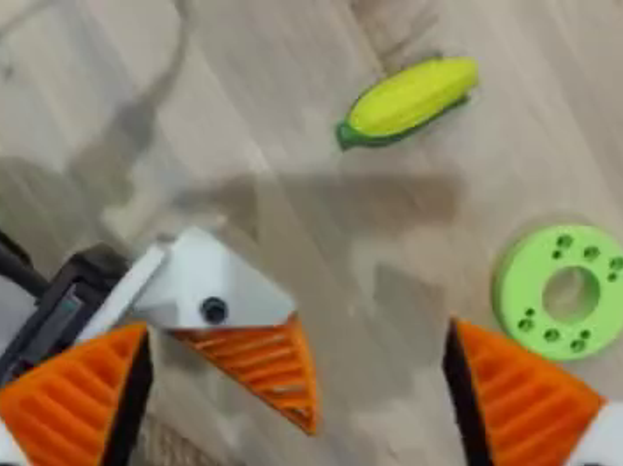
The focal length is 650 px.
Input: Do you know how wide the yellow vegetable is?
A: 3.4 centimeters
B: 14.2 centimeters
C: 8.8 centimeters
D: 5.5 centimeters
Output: A
